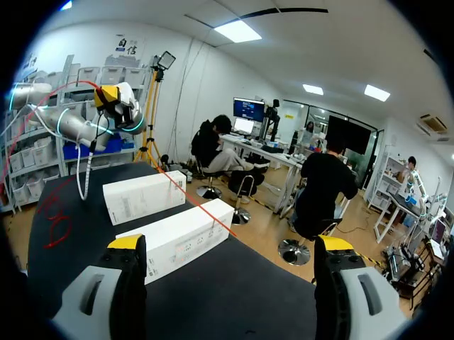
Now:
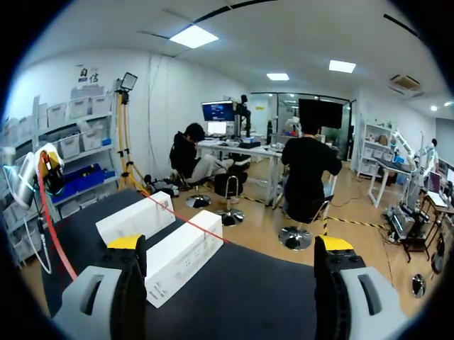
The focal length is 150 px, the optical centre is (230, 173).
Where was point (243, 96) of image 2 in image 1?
[276, 101]
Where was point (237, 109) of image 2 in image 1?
[267, 112]
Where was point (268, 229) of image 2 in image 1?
[270, 236]
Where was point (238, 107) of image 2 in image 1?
[269, 110]
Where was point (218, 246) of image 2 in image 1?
[222, 239]
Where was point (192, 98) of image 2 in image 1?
[225, 91]
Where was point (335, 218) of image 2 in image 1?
hidden
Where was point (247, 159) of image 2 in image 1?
[266, 163]
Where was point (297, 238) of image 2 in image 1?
[296, 252]
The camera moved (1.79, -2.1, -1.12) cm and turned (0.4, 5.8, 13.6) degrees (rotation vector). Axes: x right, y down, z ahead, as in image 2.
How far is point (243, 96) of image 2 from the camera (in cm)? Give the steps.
Same point in image 1: (276, 101)
Lens distortion: too large to triangulate
Depth ≈ 322.7 cm
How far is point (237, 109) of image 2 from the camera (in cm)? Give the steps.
Same point in image 1: (267, 112)
Lens distortion: too large to triangulate
Depth ≈ 298.4 cm
